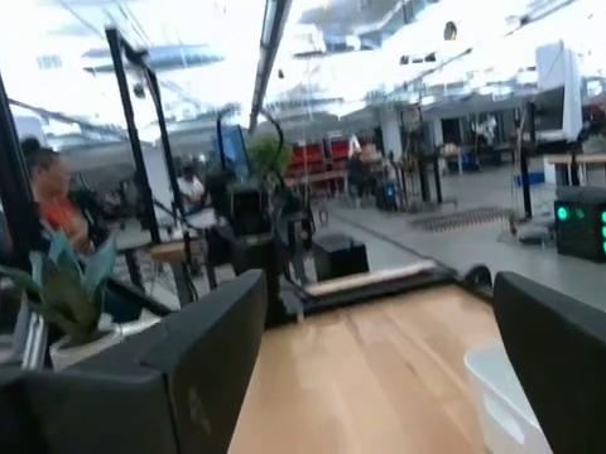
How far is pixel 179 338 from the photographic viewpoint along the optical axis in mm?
72

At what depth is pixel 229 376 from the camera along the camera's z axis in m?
0.090

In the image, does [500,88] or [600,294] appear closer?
[600,294]

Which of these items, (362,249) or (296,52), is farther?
(296,52)

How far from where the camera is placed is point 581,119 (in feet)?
10.499

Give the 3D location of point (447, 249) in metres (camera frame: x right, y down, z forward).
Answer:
(1.474, 0.224, 4.001)

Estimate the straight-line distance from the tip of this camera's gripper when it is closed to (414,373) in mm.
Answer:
455

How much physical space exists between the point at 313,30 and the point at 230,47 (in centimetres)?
116.4

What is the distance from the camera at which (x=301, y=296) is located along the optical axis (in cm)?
82.0

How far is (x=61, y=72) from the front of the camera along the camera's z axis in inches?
164.45

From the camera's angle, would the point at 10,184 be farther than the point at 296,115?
No

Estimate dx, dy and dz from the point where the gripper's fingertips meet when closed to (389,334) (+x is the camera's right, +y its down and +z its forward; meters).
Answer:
(0.117, 0.154, 0.527)

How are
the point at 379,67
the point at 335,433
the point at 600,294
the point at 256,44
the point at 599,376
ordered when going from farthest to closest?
the point at 379,67
the point at 256,44
the point at 600,294
the point at 335,433
the point at 599,376

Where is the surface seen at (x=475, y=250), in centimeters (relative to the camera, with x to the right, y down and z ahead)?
(168.7, 22.8, 381.2)

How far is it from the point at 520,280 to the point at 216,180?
0.603 meters

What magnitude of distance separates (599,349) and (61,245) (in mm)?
671

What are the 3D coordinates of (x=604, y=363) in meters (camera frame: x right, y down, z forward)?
(0.051, 0.023, 0.064)

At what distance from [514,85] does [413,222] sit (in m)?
2.288

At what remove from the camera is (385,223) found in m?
5.064

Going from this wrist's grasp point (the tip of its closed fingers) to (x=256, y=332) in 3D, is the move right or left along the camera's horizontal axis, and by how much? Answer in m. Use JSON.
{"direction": "left", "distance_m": 0.033}

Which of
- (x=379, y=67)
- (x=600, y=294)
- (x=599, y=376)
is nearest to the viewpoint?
(x=599, y=376)

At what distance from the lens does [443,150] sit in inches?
208.41

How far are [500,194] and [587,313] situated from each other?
18.500 feet

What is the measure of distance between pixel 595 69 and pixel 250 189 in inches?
179.47

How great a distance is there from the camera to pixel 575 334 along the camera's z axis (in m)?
0.071

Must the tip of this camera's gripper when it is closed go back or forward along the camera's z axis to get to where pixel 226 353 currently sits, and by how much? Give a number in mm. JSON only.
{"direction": "back", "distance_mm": 20}

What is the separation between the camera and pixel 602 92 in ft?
11.528
